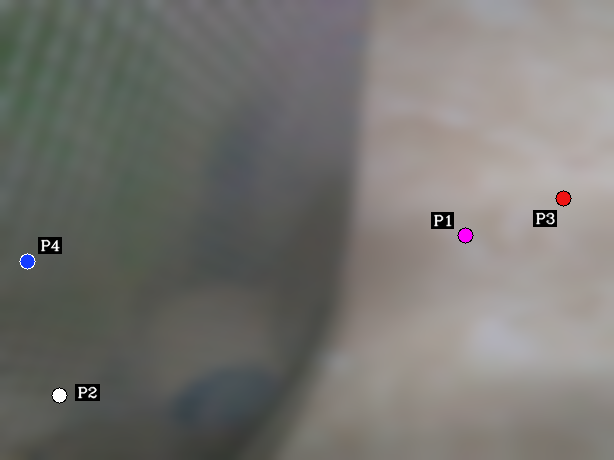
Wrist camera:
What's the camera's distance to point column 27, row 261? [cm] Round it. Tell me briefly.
The estimated depth of point column 27, row 261 from the camera is 10 cm.
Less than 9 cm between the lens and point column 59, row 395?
No
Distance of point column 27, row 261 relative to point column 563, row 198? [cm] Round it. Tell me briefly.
Measured in 3D, the distance from point column 563, row 198 to point column 27, row 261 is 20 cm.
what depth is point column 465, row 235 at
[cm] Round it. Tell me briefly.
The distance from the camera to point column 465, row 235 is 24 cm.
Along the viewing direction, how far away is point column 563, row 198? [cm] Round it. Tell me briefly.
The distance between the lens and point column 563, row 198 is 25 cm.
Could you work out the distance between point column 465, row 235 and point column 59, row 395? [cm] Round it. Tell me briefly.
Measured point to point, point column 465, row 235 and point column 59, row 395 are 15 cm apart.
